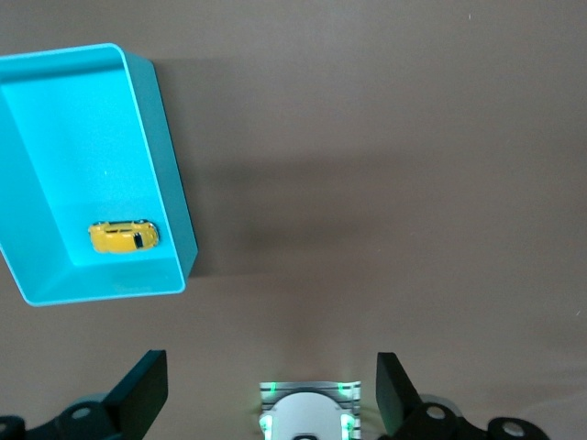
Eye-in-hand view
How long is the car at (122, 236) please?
Roughly 10.2 centimetres
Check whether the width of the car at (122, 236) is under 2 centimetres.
No
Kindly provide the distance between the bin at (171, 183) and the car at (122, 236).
Roughly 12.9 centimetres
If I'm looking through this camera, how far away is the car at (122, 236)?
Roughly 54.2 centimetres
